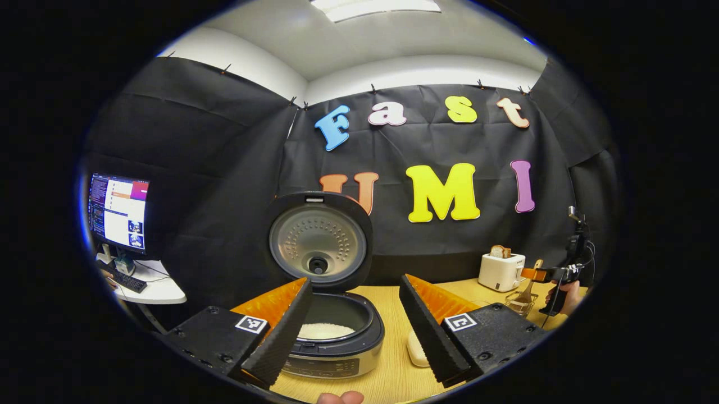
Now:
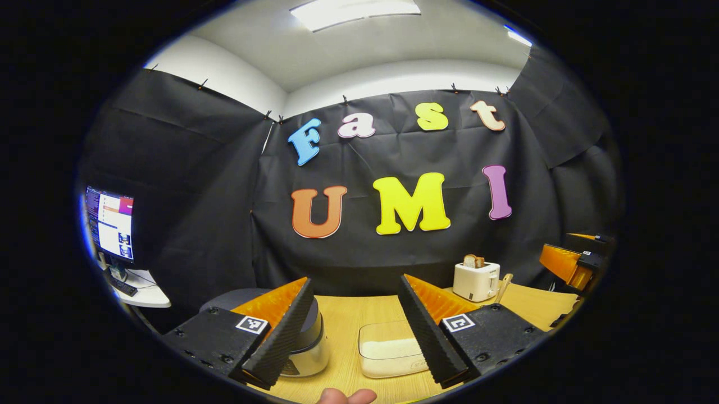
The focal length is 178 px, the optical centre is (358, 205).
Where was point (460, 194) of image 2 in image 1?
[489, 186]
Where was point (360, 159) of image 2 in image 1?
[392, 146]
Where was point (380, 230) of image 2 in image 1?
[412, 217]
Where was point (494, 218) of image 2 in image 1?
[519, 211]
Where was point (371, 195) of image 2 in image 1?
[403, 182]
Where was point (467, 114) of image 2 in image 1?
[494, 109]
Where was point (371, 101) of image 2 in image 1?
[400, 91]
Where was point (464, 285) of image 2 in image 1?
[491, 275]
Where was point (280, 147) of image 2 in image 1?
[306, 133]
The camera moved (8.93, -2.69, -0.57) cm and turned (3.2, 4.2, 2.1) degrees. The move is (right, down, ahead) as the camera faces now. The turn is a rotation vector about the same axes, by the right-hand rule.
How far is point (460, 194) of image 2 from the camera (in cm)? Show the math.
Match in image 1: (489, 186)
Lens distortion: too large to triangulate
Estimated depth ~ 69.4 cm
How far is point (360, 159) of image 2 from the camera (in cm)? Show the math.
Match in image 1: (392, 146)
Lens distortion: too large to triangulate
Estimated depth ~ 89.5 cm
